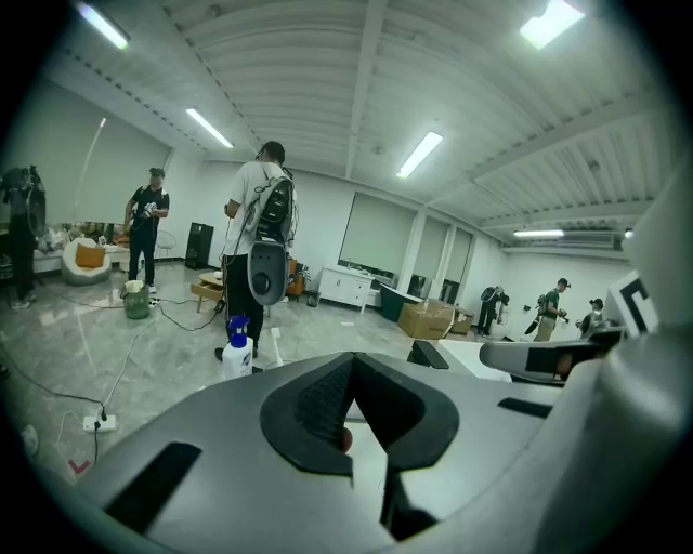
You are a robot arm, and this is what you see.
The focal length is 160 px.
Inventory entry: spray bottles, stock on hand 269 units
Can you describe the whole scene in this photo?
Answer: A wide-angle view from behind a dark gripper shows a bright room with a shiny grey floor, a ribbed white ceiling and strip lights. Several people are standing around the room, and one nearer the middle wears a pale shirt and a backpack. A spray bottle, cardboard boxes, a white cabinet and cables on the floor can also be seen.
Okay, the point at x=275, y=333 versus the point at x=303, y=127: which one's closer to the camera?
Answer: point at x=275, y=333
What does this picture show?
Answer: It shows several people standing in a large white-walled room, seen through a wide-angle camera with a dark gripper in the foreground.
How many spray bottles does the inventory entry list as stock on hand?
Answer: The entry lists 269 units of spray bottles on hand.
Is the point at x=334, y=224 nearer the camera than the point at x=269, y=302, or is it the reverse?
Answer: point at x=269, y=302
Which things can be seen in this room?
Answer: People, spray bottle, cardboard boxes, white cabinet, chair with orange cushion, green bin, power strip, ceiling lights
